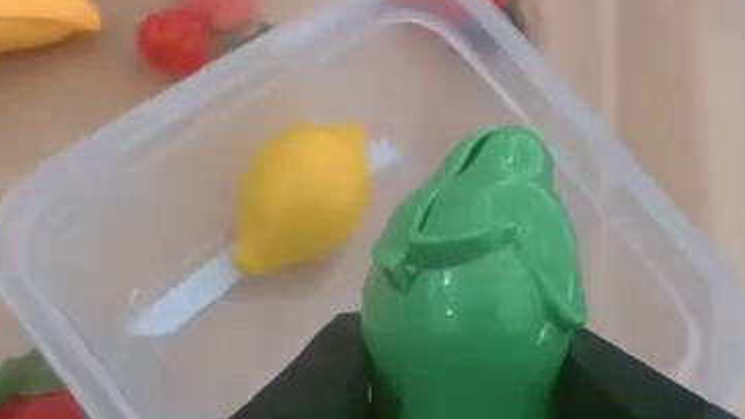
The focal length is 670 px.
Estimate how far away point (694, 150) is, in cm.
31.9
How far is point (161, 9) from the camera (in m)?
0.263
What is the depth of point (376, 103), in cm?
27.8
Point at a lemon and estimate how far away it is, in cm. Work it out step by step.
Pixel: (304, 194)
Edges: (301, 124), (301, 261)
Size in the image = 261 - 124 = 137 px
True size ≈ 4.6 cm
Distance from the camera = focal length * true size / size in the image = 670 * 4.6 / 137 = 22.5 cm
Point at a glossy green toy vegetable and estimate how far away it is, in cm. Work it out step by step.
Pixel: (473, 300)
Edges: (376, 371), (557, 371)
Size in the image = 557 - 376 = 181 px
True size ≈ 2.4 cm
Distance from the camera = focal length * true size / size in the image = 670 * 2.4 / 181 = 8.9 cm
